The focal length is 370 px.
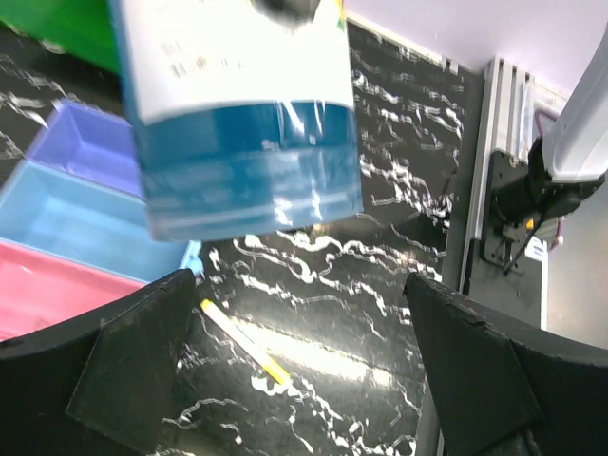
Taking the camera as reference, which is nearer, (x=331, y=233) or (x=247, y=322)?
(x=247, y=322)

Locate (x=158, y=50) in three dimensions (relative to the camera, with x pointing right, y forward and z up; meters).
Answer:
(-0.033, 0.081, 0.040)

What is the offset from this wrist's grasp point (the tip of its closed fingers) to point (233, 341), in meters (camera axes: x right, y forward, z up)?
(-0.076, 0.250, -0.100)

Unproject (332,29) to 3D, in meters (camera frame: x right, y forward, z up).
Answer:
(0.007, 0.090, 0.049)

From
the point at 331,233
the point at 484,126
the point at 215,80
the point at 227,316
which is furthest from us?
the point at 484,126

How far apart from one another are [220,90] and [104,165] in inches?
15.74

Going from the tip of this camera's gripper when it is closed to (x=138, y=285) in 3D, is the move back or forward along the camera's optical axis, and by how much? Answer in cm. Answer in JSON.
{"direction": "forward", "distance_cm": 17.7}

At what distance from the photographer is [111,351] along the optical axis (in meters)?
0.09

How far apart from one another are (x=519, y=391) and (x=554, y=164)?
1.401 ft

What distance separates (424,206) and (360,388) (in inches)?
10.37

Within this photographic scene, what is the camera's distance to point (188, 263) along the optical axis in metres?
0.35

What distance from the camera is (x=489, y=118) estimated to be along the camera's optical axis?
0.63 meters

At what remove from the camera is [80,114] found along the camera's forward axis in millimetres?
371

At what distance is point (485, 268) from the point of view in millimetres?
520

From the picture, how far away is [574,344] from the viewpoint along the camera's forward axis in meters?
0.08

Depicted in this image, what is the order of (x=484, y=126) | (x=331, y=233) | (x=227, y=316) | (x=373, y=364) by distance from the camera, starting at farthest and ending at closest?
(x=484, y=126), (x=331, y=233), (x=373, y=364), (x=227, y=316)

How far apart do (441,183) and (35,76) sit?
21.55 inches

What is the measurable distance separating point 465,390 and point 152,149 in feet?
0.33

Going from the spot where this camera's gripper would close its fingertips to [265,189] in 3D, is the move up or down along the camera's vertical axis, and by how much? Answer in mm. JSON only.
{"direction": "up", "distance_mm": 29}

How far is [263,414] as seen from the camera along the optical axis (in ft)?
1.26

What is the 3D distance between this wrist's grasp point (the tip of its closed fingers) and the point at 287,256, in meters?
0.30

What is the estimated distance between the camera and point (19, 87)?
422 millimetres

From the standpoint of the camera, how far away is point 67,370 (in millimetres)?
70

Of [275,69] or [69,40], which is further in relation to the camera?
[69,40]

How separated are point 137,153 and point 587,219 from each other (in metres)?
0.74

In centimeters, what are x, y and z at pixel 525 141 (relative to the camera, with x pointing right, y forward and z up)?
(38.2, 63.7, 15.7)

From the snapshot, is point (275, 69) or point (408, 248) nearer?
point (275, 69)
